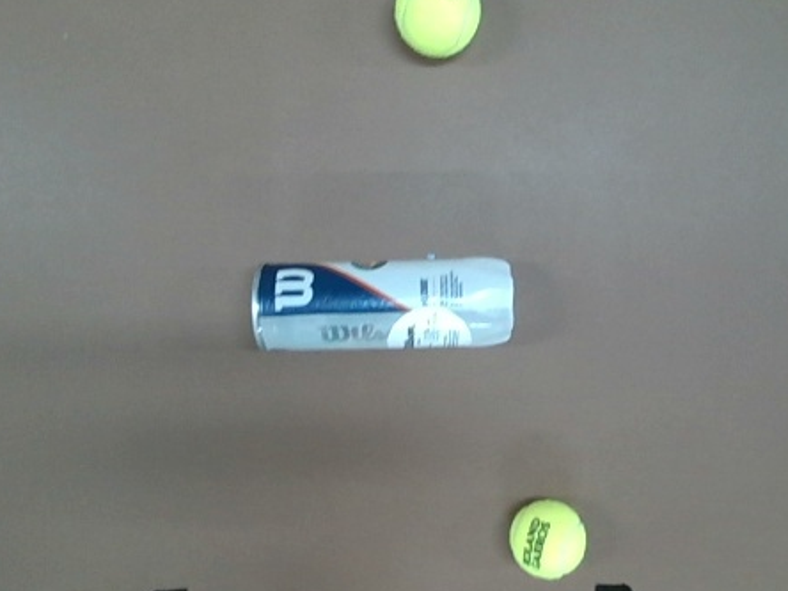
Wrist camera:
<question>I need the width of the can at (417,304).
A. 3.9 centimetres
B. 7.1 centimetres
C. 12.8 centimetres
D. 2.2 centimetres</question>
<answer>B</answer>
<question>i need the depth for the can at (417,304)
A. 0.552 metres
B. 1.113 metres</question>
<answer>A</answer>
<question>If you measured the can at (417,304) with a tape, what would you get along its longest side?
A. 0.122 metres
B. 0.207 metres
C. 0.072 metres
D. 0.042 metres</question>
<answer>B</answer>
